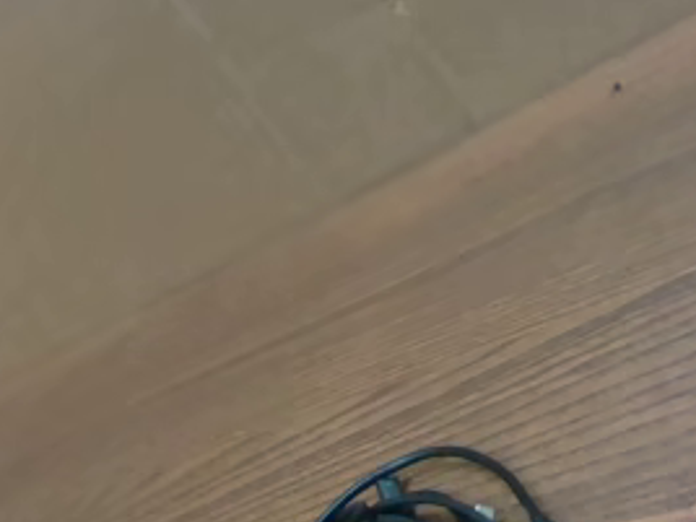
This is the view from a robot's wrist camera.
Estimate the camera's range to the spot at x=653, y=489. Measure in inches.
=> 12.2 in
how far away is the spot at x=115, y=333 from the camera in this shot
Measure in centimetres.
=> 81.0 cm
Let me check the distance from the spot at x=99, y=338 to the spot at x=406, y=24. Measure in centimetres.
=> 43.8 cm
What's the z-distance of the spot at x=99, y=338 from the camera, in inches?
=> 32.5 in
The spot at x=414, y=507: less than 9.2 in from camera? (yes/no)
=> No
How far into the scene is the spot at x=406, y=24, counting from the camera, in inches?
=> 24.0 in
